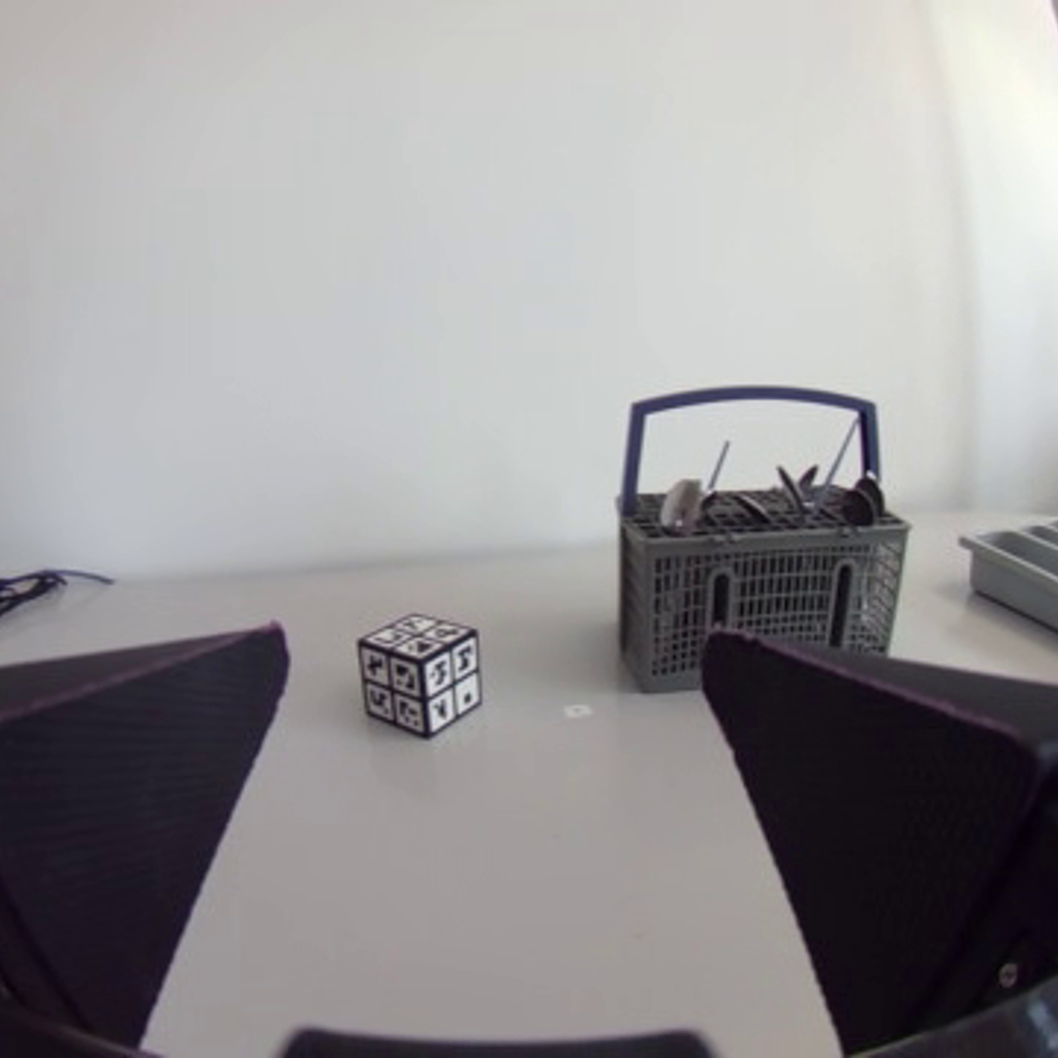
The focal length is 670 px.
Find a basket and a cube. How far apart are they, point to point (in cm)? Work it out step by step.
Basket: at (762, 589), depth ≈ 45.0 cm
Cube: at (415, 674), depth ≈ 41.6 cm
Gap across the image ≈ 24.8 cm
Depth gap = 45.0 - 41.6 = 3.4 cm
Distance = sqrt(gap across the image^2 + depth gap^2) = sqrt(24.8^2 + 3.4^2) = 25.0 cm
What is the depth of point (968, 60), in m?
0.811
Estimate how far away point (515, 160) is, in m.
0.747
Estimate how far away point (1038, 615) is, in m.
0.475
